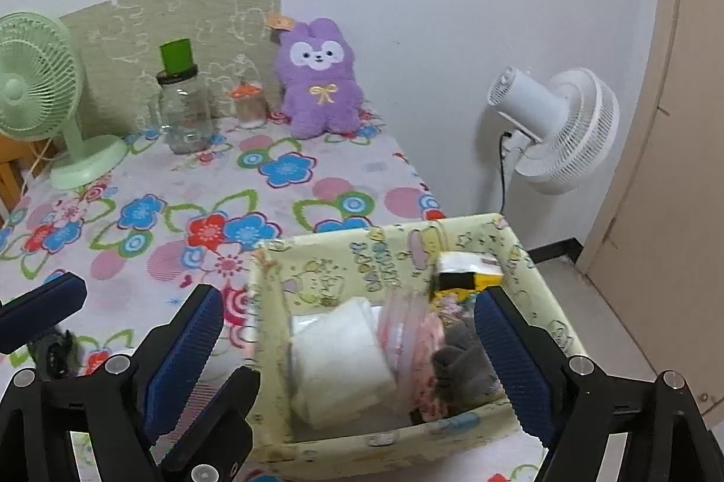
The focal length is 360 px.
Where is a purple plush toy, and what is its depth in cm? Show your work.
Pixel: (323, 99)
Endpoints: (283, 84), (353, 72)
Size in the image = √((353 − 283)² + (84 − 72)²) = 71 px
Actual size ≈ 12.0 cm
Depth = focal length × actual size / size in the image = 360 × 12.0 / 71 = 60.8 cm
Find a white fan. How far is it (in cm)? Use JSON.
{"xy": [564, 123], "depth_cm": 62.0}
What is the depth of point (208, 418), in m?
0.082
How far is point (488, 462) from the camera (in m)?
0.196
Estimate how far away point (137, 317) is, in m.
0.307
